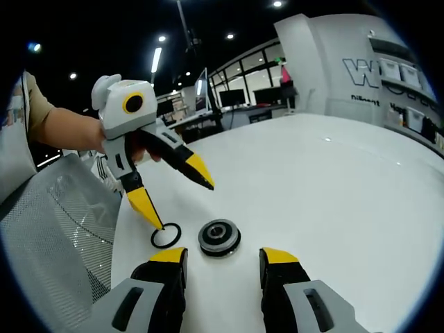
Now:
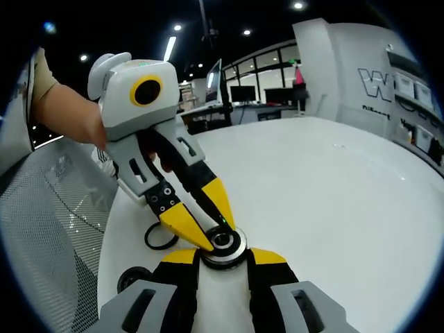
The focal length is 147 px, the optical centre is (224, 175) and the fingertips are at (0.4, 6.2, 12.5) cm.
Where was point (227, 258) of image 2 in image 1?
[221, 245]
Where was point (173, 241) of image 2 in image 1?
[176, 239]
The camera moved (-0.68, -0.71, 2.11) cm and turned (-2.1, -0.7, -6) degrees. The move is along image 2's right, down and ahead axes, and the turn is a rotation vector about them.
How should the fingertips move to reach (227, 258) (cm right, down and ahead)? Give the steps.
Match in image 1: (221, 245)
Lens distortion: too large to triangulate
Depth ≈ 10.4 cm
Right of the camera ≈ 0.3 cm
Down from the camera ≈ 6.6 cm
Offset = (right, down, depth) - fingertips = (0.3, 6.6, 10.4) - (0.4, 6.2, 12.5) = (-0.1, 0.4, -2.1) cm
Is that point where the fingertips would close? yes
